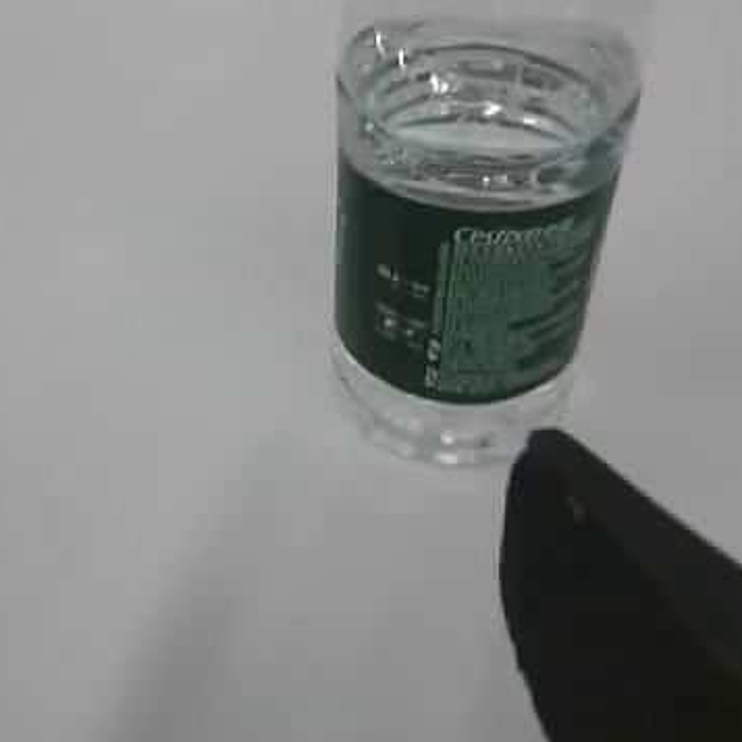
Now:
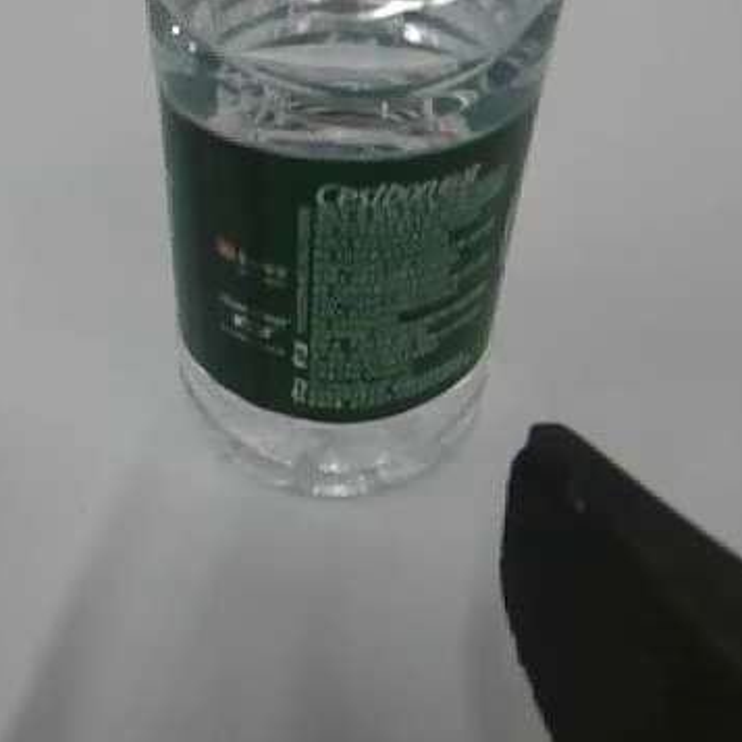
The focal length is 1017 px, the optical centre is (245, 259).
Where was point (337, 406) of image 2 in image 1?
[459, 391]
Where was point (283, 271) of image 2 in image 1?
[426, 287]
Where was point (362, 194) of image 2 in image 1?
[488, 235]
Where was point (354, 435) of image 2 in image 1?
[469, 415]
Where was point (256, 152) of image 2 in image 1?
[410, 202]
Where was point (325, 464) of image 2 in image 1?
[444, 437]
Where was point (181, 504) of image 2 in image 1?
[331, 462]
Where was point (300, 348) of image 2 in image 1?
[434, 345]
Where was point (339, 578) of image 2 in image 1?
[453, 523]
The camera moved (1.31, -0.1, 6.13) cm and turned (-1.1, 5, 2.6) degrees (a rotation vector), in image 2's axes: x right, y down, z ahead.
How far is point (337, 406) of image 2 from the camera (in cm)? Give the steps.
In image 1: (459, 391)
Lens distortion: small
Without the rotation = (459, 391) rotated by (1.1, -5, -2.6) degrees = (373, 362)
Parallax in y = 362 - 406 = -44 px
Pixels from centre = 362 - 259 = 103 px
Depth = (focal length * move down - pixels from centre * move ahead) / parallax = (1017 * (-0.1) - 103 * 6.13) / (-44) = (-101.7 - 631.39) / (-44) = -733.09 / (-44) = 16.7 cm
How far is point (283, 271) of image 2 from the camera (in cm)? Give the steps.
In image 1: (426, 287)
Lens distortion: small
Without the rotation = (426, 287) rotated by (1.1, -5, -2.6) degrees = (336, 261)
Parallax in x = 336 - 283 = 53 px
Pixels from centre = 336 - 245 = 91 px
Depth = (focal length * move right - pixels from centre * move ahead) / parallax = (1017 * 1.31 - 91 * 6.13) / 53 = (1332.27 - 557.83) / 53 = 774.44 / 53 = 14.6 cm
